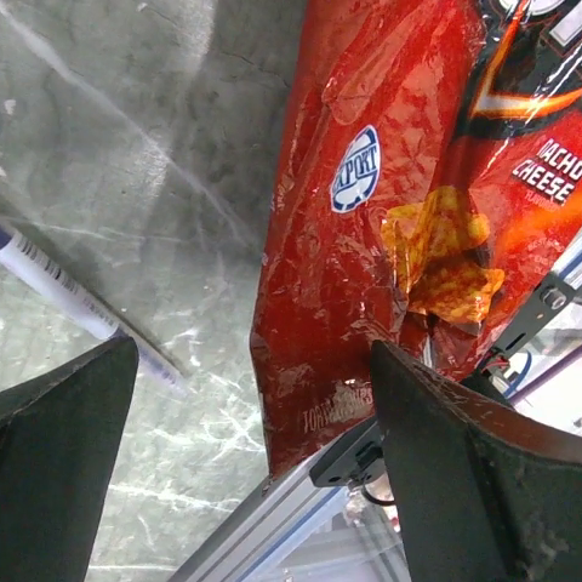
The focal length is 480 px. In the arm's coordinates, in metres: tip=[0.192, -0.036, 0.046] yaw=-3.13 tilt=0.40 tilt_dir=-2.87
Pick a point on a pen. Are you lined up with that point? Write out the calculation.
Pen: at (43, 273)
Going straight down, the gripper lands at: (275, 353)
Offset right in the image ≈ -0.061 m
Offset up in the image ≈ 0.023 m
Image right, in the arm's axes = (cos(yaw), sin(yaw)) = (cos(-3.13), sin(-3.13)) = (-1.000, -0.012)
Image up, in the arm's axes = (-sin(yaw), cos(yaw)) = (0.012, -1.000)
Move = offset right × image right + offset up × image up = -0.061 × (-1.000, -0.012) + 0.023 × (0.012, -1.000) = (0.061, -0.022) m
Goal = tip + move = (0.192, -0.036) + (0.061, -0.022) = (0.253, -0.058) m
Distance to move = √(0.061² + (-0.022)²) = 0.065 m
Lined up (within 0.02 m)? 0.065 ≥ 0.02, so no
